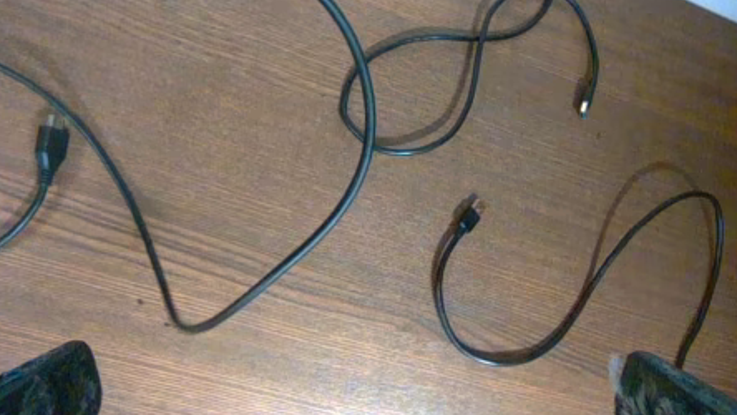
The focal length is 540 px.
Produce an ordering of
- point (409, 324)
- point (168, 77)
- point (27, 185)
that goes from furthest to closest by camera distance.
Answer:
point (409, 324) > point (168, 77) > point (27, 185)

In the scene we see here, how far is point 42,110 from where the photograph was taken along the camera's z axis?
0.397 metres

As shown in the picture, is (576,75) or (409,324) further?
(576,75)

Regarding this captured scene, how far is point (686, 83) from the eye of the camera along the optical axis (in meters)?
0.577

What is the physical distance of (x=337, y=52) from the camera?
1.538ft

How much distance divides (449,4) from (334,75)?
14.0 cm

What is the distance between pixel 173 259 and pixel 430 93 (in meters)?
0.262

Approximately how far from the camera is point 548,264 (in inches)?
19.68

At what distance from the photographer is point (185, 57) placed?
43.1cm

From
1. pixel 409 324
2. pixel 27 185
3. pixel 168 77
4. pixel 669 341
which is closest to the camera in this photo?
pixel 27 185

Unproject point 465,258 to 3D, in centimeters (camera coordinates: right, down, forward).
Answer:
(8.5, 4.4, 47.7)

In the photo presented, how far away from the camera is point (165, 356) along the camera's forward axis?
40.1 cm

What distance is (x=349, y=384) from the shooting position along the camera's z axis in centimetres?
43.6

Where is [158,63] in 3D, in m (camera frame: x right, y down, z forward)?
(-0.169, -0.115, 0.425)

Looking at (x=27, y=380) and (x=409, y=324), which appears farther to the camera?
(x=409, y=324)

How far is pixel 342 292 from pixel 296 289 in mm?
38

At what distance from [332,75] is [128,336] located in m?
0.263

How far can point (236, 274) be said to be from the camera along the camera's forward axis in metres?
0.422

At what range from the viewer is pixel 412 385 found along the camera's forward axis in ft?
1.478

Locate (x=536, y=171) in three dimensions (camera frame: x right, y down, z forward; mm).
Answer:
(159, -34, 509)

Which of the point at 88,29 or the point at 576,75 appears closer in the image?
the point at 88,29

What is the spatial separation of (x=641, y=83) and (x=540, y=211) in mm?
191

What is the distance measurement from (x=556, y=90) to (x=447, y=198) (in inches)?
6.51
